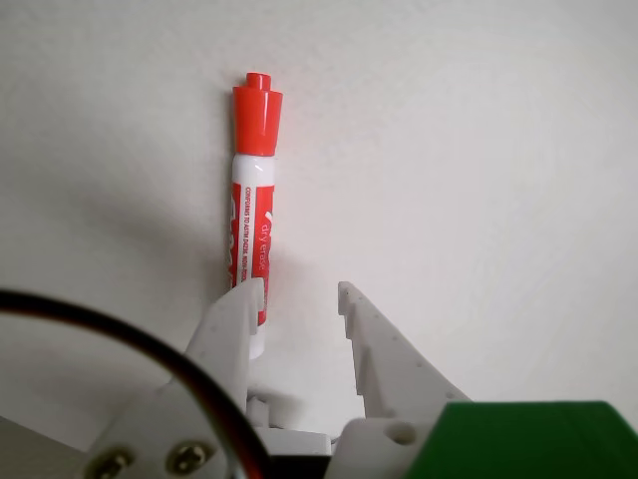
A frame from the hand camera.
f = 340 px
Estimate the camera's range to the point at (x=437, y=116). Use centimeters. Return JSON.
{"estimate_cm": 14.1}
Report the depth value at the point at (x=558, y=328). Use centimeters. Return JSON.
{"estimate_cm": 17.8}
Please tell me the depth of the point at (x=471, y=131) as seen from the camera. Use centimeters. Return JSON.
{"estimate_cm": 14.4}
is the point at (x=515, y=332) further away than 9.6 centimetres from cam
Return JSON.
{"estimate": true}
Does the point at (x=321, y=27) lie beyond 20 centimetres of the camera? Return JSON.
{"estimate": false}
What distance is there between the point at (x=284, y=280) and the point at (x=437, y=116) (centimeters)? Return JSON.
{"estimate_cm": 9.7}
